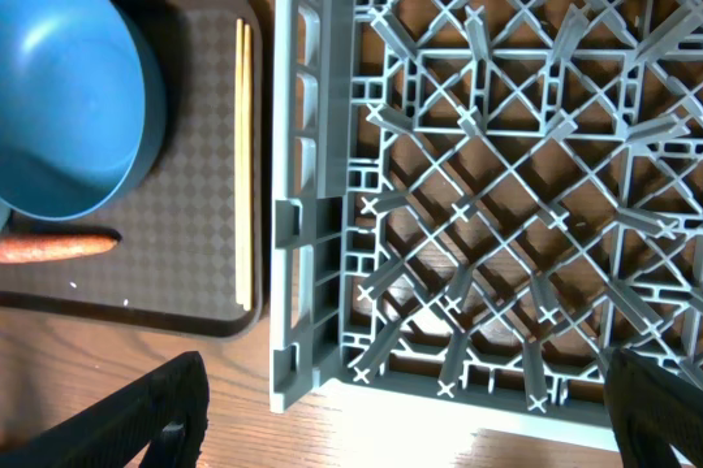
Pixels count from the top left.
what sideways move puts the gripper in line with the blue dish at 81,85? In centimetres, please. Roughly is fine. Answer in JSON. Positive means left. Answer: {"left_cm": 30}
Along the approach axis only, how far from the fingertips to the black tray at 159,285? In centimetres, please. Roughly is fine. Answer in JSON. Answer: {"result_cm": 27}
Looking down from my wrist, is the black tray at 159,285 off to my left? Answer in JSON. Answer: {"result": true}
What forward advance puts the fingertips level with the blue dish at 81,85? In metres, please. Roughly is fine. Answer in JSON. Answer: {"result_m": 0.33}
